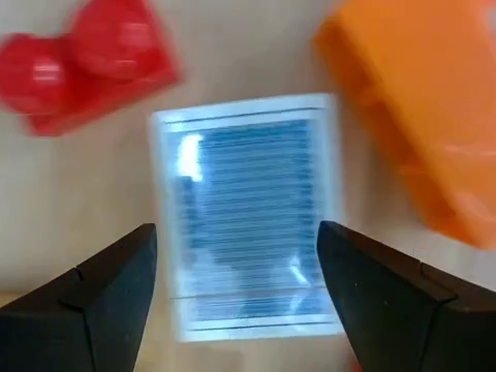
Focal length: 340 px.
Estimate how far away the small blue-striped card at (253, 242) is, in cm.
12.9
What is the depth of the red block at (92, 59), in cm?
11.4
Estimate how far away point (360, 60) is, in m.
0.110
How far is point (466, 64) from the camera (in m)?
0.104
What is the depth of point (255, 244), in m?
0.127
